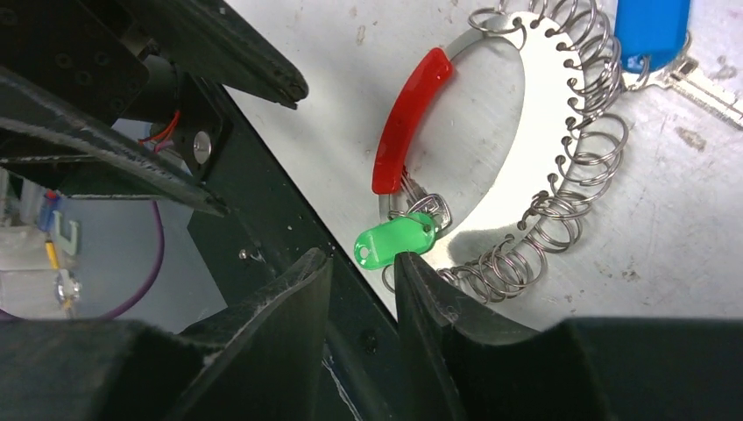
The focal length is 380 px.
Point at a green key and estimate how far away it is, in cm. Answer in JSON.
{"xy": [406, 234], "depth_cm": 19.9}
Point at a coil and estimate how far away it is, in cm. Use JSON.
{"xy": [498, 275], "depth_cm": 18.1}
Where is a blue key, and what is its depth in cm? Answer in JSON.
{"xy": [651, 19], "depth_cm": 13.9}
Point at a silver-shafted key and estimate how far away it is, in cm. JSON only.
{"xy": [679, 76], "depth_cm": 13.7}
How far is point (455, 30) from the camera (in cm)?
19.3
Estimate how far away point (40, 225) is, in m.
0.720
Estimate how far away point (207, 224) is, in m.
0.350
